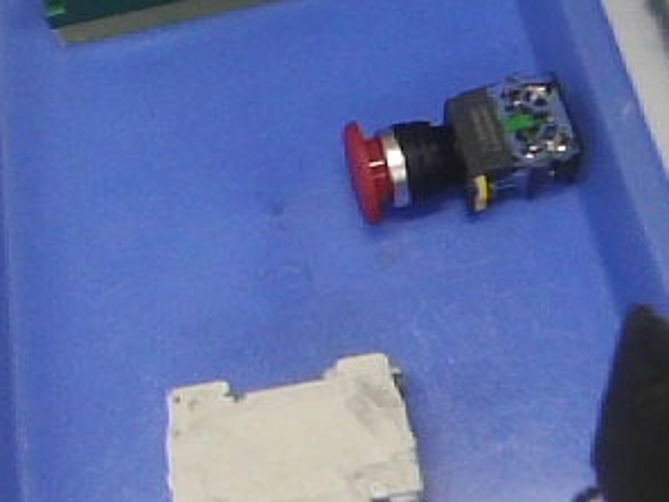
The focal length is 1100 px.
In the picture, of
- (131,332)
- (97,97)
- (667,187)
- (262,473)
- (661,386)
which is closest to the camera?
(661,386)

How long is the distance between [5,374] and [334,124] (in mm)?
153

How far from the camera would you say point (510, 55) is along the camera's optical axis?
0.424 metres

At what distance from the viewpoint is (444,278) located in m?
0.396

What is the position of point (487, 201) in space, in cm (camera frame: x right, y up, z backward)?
(5.4, 1.8, -40.1)

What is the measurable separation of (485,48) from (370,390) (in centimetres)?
15.0

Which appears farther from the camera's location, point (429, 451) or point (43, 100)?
point (43, 100)

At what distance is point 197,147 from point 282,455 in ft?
0.443

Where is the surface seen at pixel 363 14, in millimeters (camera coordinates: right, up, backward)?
(12, 94, -438)

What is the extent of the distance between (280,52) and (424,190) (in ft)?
0.295

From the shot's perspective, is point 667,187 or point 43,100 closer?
point 667,187

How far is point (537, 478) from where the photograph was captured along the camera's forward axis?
37.0 cm

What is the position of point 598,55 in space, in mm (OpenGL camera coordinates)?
(91, 68, -391)

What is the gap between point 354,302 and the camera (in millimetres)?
396

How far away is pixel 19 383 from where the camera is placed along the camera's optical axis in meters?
0.399

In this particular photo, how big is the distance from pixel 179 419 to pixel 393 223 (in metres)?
0.108

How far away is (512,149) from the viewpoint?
38.0 cm

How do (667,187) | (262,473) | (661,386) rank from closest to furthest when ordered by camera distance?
(661,386) → (262,473) → (667,187)

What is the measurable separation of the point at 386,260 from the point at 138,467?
0.370ft

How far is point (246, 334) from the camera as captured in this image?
397mm

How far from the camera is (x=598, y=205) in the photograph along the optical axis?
15.40 inches

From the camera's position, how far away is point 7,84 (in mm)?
446

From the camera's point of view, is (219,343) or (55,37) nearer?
(219,343)
